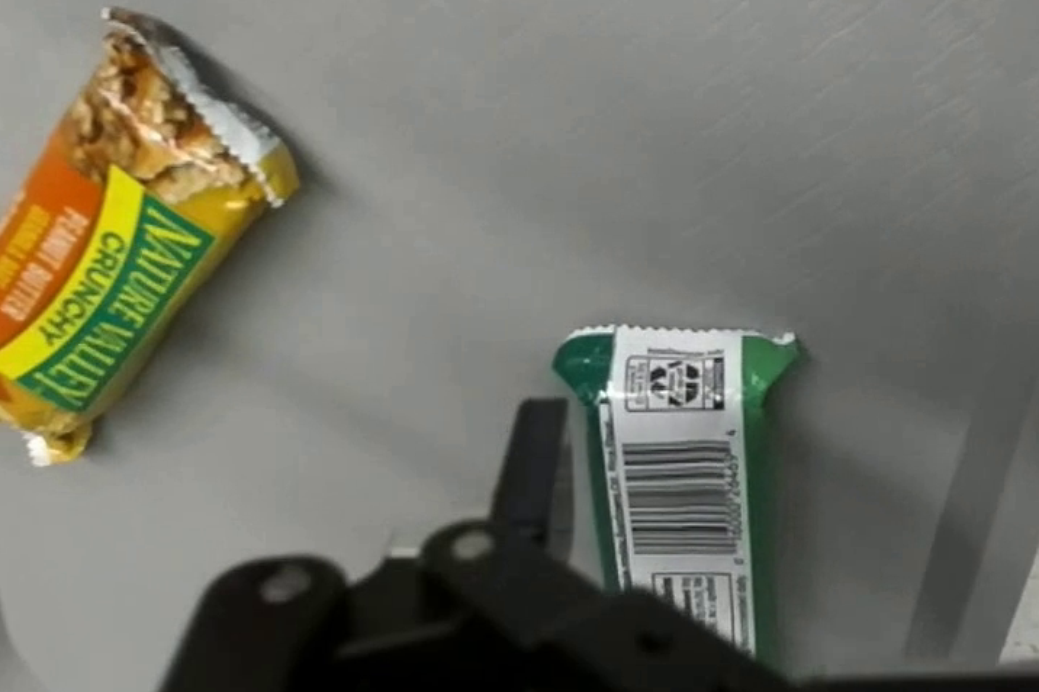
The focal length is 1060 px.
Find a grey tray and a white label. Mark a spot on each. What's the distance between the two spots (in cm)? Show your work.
Grey tray: pixel (701, 64), depth ≈ 22.2 cm
White label: pixel (676, 373), depth ≈ 24.0 cm
Offset in the image plane ≈ 6.6 cm
Depth offset = 24.0 − 22.2 = 1.8 cm
Total distance = √(offset in the image plane² + depth offset²) = √(6.6² + 1.8²) = 6.8 cm
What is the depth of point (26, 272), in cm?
23.6
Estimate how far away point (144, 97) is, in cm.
21.9
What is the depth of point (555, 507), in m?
0.126
